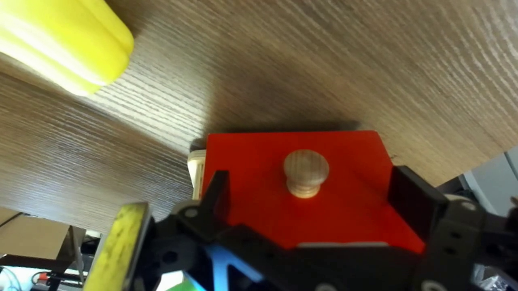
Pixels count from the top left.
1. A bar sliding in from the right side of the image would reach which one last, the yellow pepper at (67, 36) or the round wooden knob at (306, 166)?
the yellow pepper
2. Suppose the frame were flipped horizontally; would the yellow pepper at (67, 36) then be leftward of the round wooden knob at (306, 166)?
no
